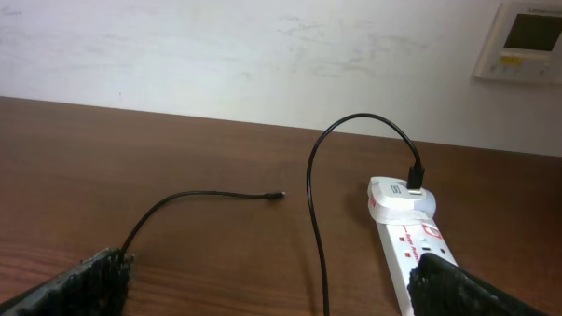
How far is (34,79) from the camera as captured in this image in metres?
0.612

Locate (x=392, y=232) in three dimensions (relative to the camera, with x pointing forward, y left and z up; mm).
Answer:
(330, -120, -80)

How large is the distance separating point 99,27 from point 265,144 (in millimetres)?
384

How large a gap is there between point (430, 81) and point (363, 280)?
414 mm

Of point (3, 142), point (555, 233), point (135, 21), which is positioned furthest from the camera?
point (135, 21)

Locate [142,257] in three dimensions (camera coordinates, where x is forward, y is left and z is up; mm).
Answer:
(302, 141, -101)

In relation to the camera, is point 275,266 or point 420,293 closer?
point 420,293

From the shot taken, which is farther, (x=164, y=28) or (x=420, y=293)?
(x=164, y=28)

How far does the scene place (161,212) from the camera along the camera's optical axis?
365mm

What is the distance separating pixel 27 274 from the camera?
0.272m

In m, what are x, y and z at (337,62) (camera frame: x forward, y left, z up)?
(0.555, -0.104, 0.174)

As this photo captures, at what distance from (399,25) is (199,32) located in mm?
352

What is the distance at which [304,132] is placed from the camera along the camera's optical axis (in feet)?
1.988

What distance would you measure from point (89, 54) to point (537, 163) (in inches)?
34.87

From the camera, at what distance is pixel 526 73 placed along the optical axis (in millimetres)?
529

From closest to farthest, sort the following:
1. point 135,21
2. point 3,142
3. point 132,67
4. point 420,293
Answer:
point 420,293, point 3,142, point 135,21, point 132,67

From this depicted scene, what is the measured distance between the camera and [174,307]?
10.23 inches

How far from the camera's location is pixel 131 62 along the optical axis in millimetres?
581

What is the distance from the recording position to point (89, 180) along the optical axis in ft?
1.335

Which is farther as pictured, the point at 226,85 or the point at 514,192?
the point at 226,85

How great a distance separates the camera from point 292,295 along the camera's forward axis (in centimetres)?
28.2

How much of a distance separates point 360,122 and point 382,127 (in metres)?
0.046

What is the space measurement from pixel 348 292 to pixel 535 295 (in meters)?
0.191
